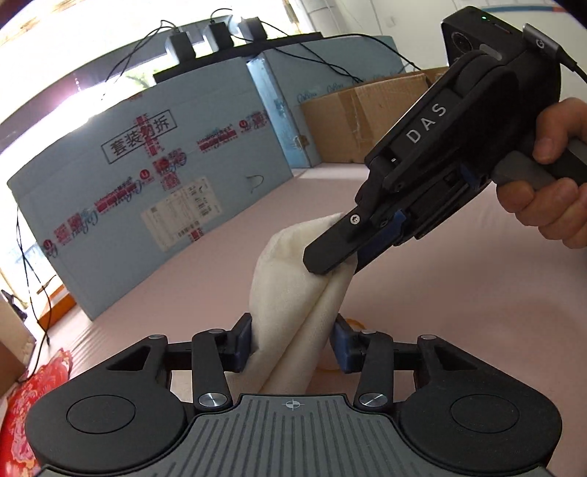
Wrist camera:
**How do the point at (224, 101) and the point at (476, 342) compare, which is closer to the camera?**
the point at (476, 342)

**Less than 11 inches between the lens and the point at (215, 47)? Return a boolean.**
false

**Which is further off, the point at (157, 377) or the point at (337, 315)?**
the point at (337, 315)

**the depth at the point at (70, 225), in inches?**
approx. 12.5 inches

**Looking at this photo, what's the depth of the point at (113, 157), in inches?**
approx. 13.5 inches

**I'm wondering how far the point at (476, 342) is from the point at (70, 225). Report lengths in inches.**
approx. 19.8 inches

